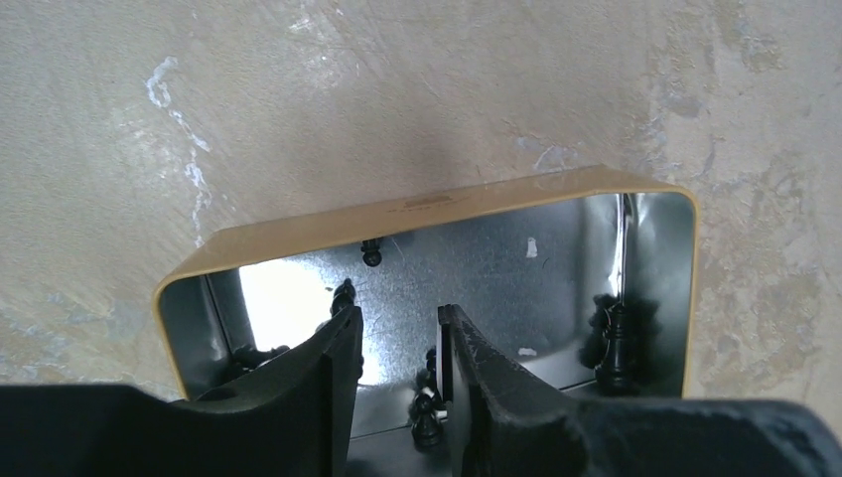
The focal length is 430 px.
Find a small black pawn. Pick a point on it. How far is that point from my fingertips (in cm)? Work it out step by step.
Where the fingertips would meet: at (404, 315), depth ~ 14.8 cm
Small black pawn: at (428, 431), depth ~ 20.4 cm
Ahead = object depth - fingertip depth = 20.4 - 14.8 = 5.6 cm
Right of the fingertips ~ 0.8 cm
Down from the fingertips ~ 6.6 cm
Total distance = sqrt(ahead**2 + right**2 + down**2) = sqrt(5.6**2 + 0.8**2 + 6.6**2) = 8.7 cm
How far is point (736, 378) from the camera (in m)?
0.250
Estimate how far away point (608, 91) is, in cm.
18.7
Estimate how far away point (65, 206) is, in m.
0.162
